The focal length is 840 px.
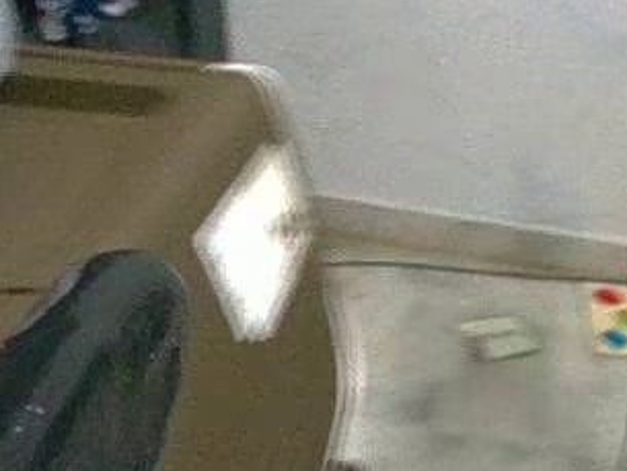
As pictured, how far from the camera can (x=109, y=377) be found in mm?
76

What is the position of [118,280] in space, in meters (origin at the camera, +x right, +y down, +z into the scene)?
(-0.020, 0.005, 0.090)

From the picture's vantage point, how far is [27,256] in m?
0.299

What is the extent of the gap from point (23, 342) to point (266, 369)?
0.916 feet

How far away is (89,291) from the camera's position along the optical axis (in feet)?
0.284

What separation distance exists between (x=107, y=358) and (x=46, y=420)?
0.42 inches

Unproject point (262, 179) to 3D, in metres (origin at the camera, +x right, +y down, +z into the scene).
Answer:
(-0.022, -0.024, 0.376)

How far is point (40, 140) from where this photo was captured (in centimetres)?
38.1

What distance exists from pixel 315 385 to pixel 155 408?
1.044 feet

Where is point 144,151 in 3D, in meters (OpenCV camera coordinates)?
(-0.071, -0.035, 0.364)

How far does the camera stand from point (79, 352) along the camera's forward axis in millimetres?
75

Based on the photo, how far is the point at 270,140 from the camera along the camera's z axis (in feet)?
1.299

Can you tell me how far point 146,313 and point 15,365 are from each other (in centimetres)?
1.8

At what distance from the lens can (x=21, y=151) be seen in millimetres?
373

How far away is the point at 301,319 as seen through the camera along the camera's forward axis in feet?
1.300

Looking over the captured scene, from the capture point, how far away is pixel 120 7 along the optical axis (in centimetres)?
101.5
